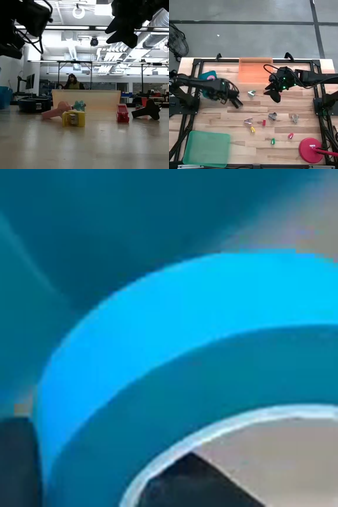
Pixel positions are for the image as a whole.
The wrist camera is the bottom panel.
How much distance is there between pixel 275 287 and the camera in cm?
9.6

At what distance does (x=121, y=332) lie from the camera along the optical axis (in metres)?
0.095

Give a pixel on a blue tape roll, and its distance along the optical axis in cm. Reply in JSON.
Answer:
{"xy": [303, 461], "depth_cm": 21.9}

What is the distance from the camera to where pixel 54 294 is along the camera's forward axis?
0.224m

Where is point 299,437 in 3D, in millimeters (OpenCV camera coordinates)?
(33, 27, 218)

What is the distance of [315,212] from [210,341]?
125 millimetres

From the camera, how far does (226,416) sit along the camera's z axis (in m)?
0.088

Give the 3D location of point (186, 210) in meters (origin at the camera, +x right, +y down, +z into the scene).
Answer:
(0.004, -0.034, 0.206)

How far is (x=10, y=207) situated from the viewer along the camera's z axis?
8.81 inches

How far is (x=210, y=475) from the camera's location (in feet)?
0.282

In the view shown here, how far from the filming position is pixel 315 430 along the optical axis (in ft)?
0.709

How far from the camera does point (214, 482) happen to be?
8.4 cm
